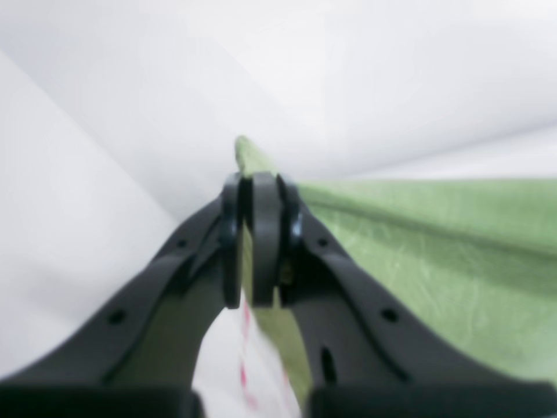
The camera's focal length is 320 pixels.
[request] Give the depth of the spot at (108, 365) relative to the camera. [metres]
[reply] roughly 0.050 metres
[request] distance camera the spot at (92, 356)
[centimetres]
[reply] roughly 5.2 centimetres
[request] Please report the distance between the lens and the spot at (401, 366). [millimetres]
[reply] roughly 53 millimetres
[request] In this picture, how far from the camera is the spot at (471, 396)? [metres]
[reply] roughly 0.043 metres
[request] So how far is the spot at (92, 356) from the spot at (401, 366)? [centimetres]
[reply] roughly 5.2 centimetres
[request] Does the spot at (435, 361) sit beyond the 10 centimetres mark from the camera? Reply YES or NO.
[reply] NO
